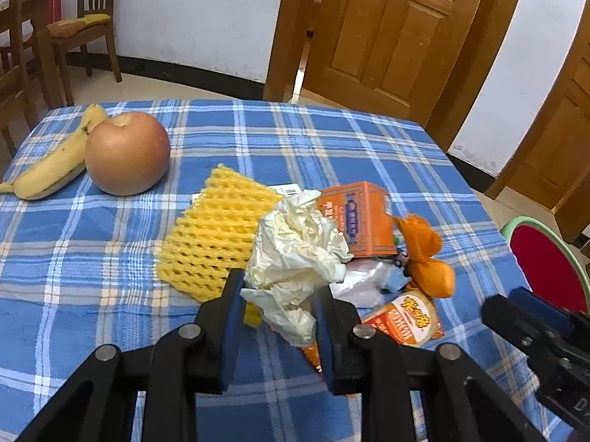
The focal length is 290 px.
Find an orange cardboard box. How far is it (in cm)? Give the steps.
Pixel: (360, 206)
Edge pixels: (350, 184), (360, 256)
Size in pixels = √((360 - 350)² + (256 - 184)²) = 73 px
Physical size ≈ 4.4 cm
Distance from the camera = focal length × physical size / size in pixels = 290 × 4.4 / 73 = 17.5 cm
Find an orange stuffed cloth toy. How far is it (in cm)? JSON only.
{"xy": [432, 275], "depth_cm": 16.8}
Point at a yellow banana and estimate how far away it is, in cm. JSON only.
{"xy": [46, 177], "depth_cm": 18.0}
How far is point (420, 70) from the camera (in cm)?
123.9
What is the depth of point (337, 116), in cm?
36.7
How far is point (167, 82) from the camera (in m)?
1.496
